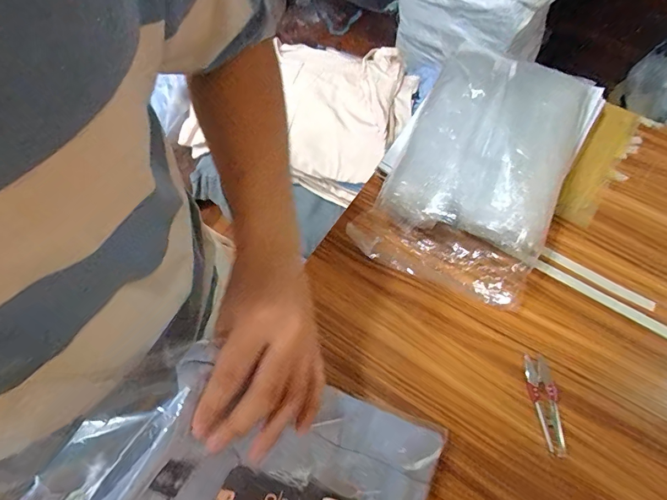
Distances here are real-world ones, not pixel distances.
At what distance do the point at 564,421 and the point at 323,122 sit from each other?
665mm

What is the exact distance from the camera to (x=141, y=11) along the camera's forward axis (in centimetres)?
23.0

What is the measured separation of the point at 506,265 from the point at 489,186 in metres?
0.10

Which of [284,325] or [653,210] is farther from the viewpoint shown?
[653,210]

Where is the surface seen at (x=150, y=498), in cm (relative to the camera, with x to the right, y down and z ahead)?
(-13.0, 17.6, 29.5)

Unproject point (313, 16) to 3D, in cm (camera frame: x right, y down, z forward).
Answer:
(-8.8, -104.5, 186.6)

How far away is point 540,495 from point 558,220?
308 mm

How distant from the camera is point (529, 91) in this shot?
504 mm

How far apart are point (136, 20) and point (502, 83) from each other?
0.44 m

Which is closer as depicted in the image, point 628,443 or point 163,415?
point 163,415

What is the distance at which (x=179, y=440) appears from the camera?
0.29 m

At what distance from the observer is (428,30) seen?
4.036ft

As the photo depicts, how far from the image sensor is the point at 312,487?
0.35 metres

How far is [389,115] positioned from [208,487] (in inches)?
26.53

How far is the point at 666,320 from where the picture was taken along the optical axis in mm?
458

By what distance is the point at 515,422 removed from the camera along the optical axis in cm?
42.5

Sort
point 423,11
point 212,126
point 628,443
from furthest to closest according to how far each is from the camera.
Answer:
point 423,11, point 628,443, point 212,126

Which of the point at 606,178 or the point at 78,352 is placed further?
the point at 606,178

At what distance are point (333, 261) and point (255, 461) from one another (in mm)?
241

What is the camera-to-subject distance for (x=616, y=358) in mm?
445

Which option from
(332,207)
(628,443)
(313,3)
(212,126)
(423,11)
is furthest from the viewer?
(313,3)

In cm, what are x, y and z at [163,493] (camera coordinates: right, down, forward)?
(-12.2, 17.4, 29.8)

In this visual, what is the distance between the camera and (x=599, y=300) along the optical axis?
0.47 meters
